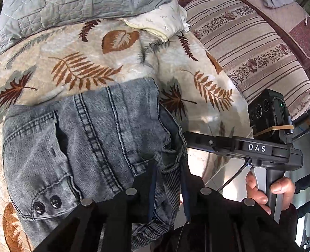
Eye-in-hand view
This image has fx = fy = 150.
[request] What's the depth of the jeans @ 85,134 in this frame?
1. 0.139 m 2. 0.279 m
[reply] 1
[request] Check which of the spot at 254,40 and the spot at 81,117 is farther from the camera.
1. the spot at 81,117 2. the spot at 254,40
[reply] 2
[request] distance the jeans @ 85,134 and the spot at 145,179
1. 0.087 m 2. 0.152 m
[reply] 1
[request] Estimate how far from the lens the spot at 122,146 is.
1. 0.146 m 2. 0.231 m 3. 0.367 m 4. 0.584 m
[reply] 1
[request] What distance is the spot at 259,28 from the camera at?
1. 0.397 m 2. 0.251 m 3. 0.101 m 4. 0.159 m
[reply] 1
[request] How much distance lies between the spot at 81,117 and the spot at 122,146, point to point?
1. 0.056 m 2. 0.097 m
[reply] 1
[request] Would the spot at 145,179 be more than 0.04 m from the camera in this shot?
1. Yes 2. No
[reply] 1
